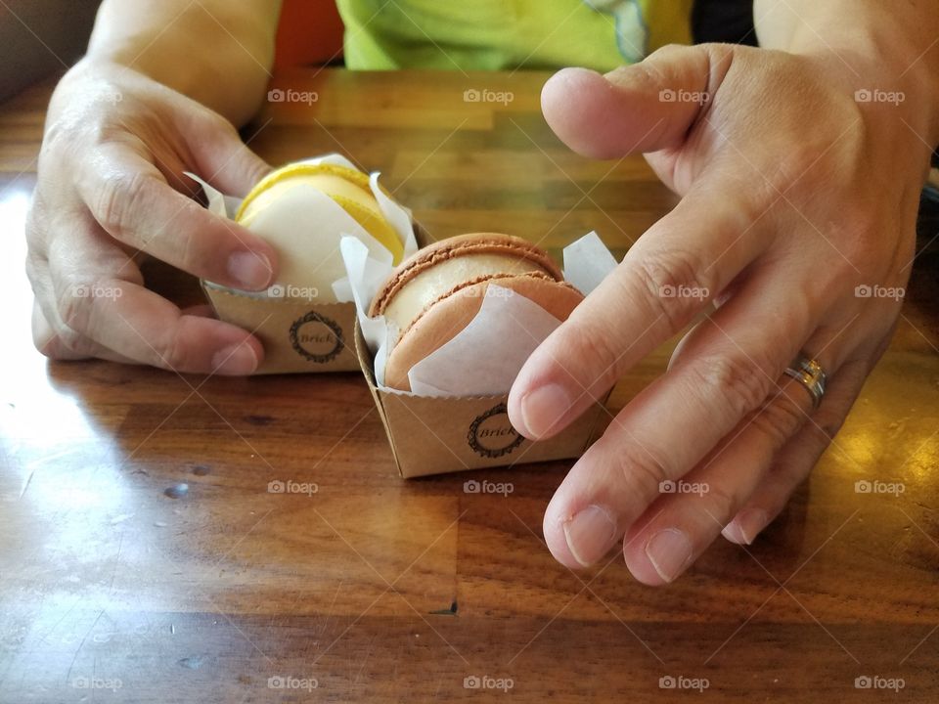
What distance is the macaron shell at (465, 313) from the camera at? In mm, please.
306mm

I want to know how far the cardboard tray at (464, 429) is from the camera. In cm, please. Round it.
32cm

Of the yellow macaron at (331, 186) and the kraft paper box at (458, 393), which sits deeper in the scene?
The yellow macaron

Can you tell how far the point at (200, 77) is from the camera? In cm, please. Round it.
45cm

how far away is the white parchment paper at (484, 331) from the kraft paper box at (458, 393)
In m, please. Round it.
0.02m

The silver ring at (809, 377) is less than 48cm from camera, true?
Yes

